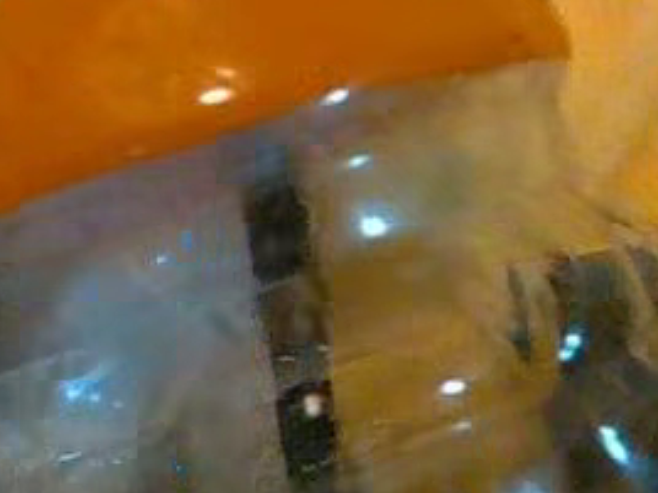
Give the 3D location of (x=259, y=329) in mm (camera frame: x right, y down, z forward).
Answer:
(-5, 5, 66)

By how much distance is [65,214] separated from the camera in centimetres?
6.1

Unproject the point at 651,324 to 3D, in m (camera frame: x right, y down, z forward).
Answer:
(0.021, 0.005, 0.072)

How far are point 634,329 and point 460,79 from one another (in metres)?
0.021

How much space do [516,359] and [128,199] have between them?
27mm

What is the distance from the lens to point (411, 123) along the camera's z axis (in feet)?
0.208

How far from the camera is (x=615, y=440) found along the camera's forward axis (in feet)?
0.225

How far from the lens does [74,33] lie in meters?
0.060

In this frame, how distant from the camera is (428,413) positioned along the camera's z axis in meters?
0.067

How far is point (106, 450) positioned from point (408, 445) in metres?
0.020

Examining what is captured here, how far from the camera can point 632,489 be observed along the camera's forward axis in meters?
0.069

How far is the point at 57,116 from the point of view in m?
0.060

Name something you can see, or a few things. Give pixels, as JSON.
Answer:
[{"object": "clear plastic bottle", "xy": [227, 212]}]

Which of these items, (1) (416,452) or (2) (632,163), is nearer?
(1) (416,452)

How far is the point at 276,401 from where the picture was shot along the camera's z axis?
0.066 meters
